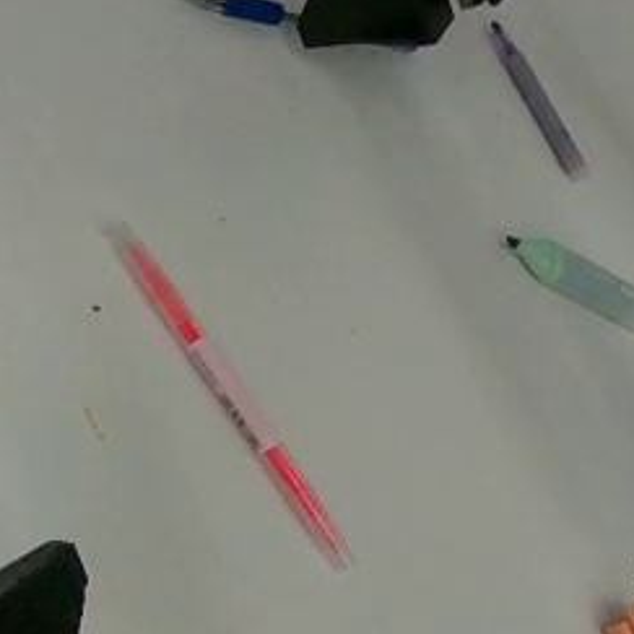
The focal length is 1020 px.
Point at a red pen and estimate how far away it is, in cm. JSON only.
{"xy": [146, 271], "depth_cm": 38.3}
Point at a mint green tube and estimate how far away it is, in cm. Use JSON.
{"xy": [554, 266], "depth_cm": 51.2}
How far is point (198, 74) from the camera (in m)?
0.442
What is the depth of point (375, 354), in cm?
43.3
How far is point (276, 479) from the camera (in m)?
0.380
